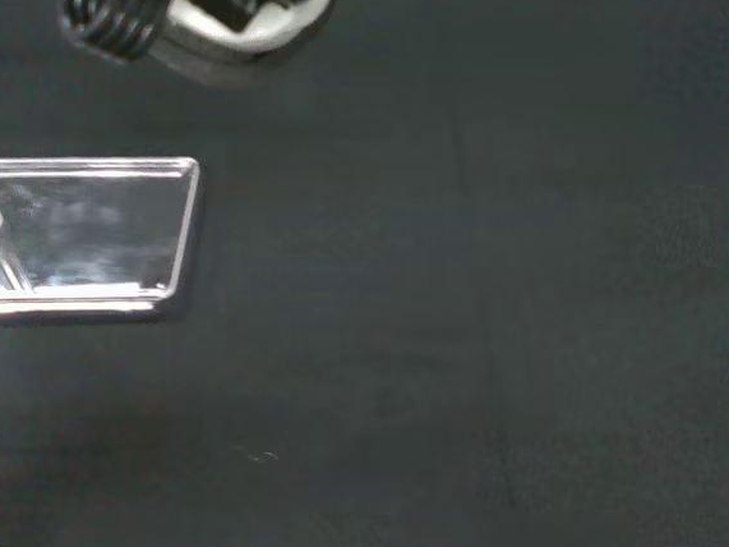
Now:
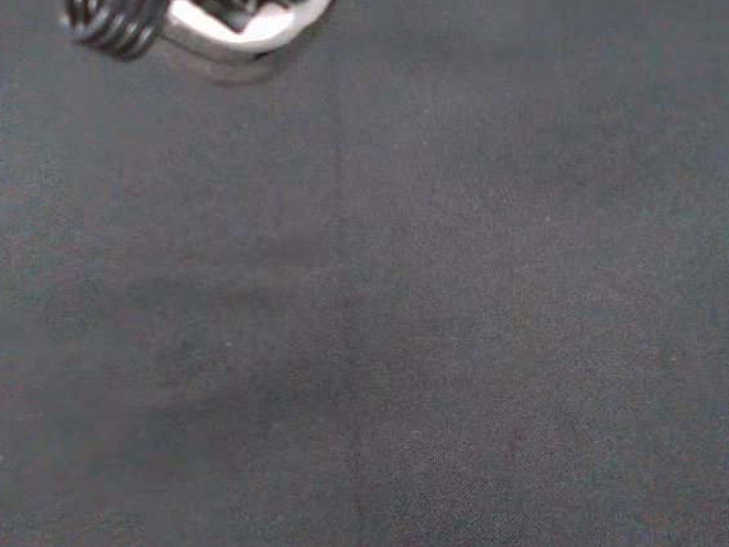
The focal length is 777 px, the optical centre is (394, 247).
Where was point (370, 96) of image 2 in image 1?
[495, 219]
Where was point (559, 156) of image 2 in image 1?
[631, 270]
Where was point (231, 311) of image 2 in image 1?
[413, 365]
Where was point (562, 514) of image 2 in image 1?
[644, 509]
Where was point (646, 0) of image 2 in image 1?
[689, 159]
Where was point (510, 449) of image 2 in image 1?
[608, 466]
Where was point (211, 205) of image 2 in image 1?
[391, 291]
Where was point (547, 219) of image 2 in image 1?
[625, 314]
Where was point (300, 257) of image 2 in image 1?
[456, 331]
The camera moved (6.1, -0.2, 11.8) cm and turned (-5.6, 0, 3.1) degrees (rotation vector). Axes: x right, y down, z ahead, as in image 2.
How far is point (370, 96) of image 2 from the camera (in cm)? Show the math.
In image 1: (495, 219)
Lens distortion: small
With the camera's turn undone = (495, 219) rotated by (5.6, 0, -3.1) degrees = (492, 137)
Disparity in x = 492 - 370 = 122 px
Pixels from centre = 492 - 394 = 98 px
Depth = (focal length · move right - pixels from centre · move ahead) / disparity = (777 · 6.1 - 98 · 11.8) / 122 = (4739.7 - 1156.4) / 122 = 3583.3 / 122 = 29.4 cm
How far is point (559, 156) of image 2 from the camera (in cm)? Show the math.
In image 1: (631, 270)
Lens distortion: small
With the camera's turn undone = (631, 270) rotated by (5.6, 0, -3.1) degrees = (630, 181)
Disparity in x = 630 - 559 = 71 px
Pixels from centre = 630 - 394 = 236 px
Depth = (focal length · move right - pixels from centre · move ahead) / disparity = (777 · 6.1 - 236 · 11.8) / 71 = (4739.7 - 2784.8) / 71 = 1954.9 / 71 = 27.5 cm
